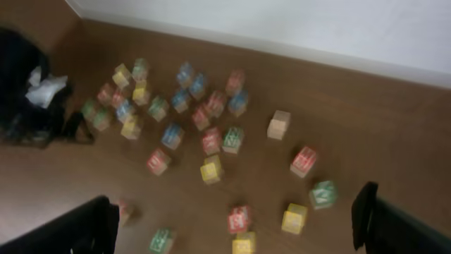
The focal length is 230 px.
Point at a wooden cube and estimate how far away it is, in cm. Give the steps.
Pixel: (294, 215)
Edges: (284, 216), (304, 221)
Span in the image = √((304 - 284)² + (221 - 216)²) = 21 px
Physical span ≈ 3.4 cm
Depth = focal length × physical span / span in the image = 230 × 3.4 / 21 = 37.2 cm
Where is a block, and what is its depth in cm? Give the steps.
Pixel: (158, 161)
Edges: (150, 170), (165, 154)
Span in the image = √((165 - 150)² + (170 - 154)²) = 22 px
Physical span ≈ 4.8 cm
Depth = focal length × physical span / span in the image = 230 × 4.8 / 22 = 50.2 cm
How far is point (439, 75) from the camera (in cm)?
45.4
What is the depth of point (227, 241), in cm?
42.2
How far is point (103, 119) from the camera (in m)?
0.626
